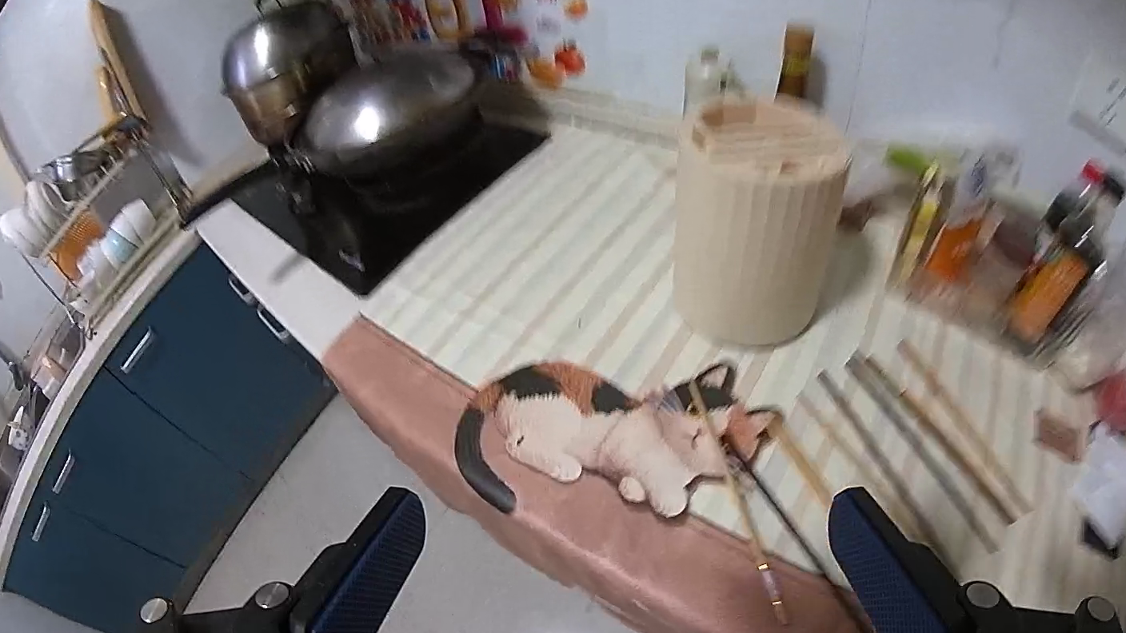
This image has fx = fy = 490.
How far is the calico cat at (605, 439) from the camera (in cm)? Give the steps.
True span ≈ 28.3 cm
Endpoints: (455, 438), (759, 441)
Apparent span = √((759 − 455)² + (441 − 438)²) = 304 px
Distance from the camera = focal length × true span ÷ apparent span = 490 × 28.3 ÷ 304 = 45.6 cm
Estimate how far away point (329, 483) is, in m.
1.231
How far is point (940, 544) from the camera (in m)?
0.344
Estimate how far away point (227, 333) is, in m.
0.947
